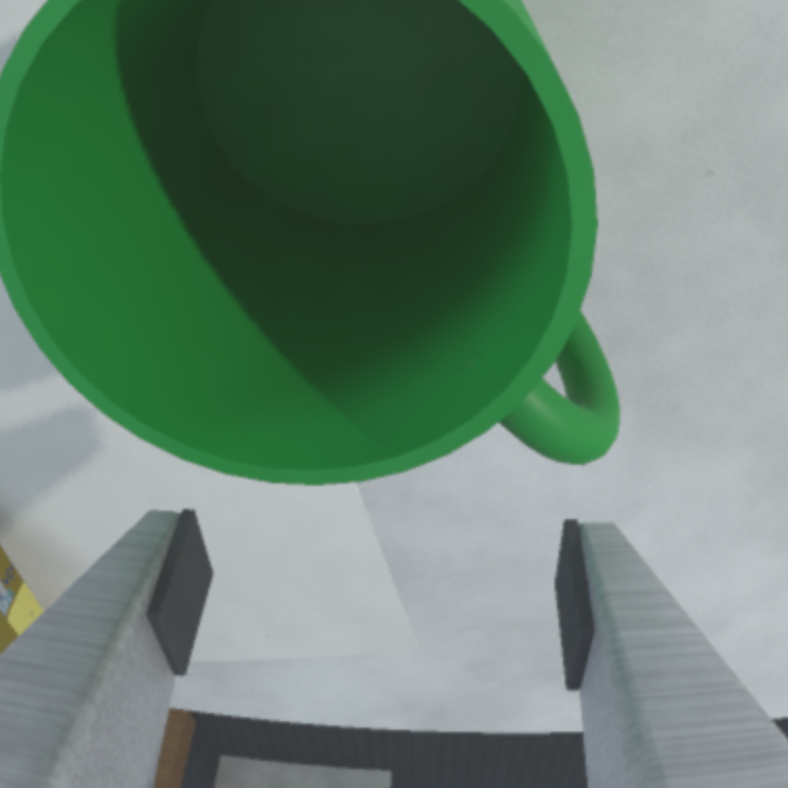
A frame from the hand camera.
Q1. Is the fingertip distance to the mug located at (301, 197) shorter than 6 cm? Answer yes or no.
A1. no

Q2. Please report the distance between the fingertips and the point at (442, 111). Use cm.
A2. From the fingertips, the distance to the point at (442, 111) comes to 9.8 cm.

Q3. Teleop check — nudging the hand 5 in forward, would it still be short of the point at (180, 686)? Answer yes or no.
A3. no

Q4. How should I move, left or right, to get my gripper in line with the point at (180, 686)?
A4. Relative to the gripper, the point at (180, 686) is on the left.

